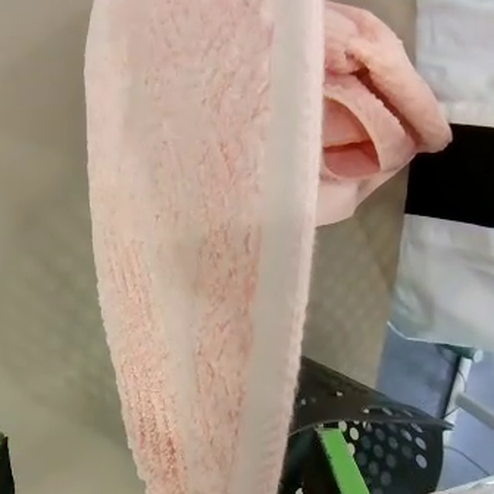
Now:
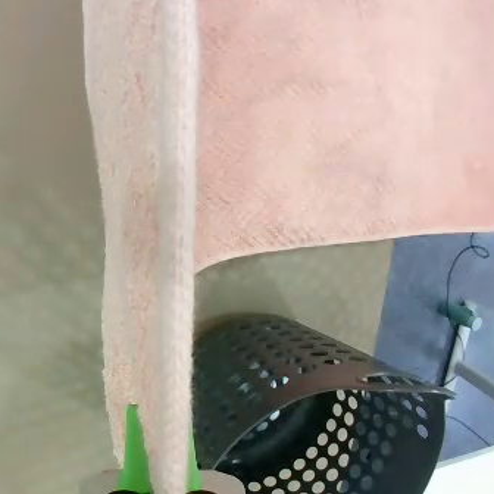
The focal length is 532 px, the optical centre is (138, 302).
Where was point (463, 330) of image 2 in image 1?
[465, 361]
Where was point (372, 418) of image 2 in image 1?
[373, 449]
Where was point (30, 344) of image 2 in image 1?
[41, 371]
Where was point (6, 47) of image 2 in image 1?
[26, 82]
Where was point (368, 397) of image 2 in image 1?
[369, 428]
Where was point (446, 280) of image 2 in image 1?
hidden
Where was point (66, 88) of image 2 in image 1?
[83, 124]
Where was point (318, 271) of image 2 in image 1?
[322, 305]
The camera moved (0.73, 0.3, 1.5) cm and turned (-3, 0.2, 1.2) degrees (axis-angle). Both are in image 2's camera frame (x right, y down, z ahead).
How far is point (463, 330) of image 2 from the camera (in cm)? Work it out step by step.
In image 1: (465, 361)
Lens distortion: too large to triangulate
Estimated depth ≈ 169.8 cm
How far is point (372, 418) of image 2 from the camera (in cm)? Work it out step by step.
In image 1: (373, 449)
Lens distortion: too large to triangulate
Estimated depth ≈ 50.2 cm
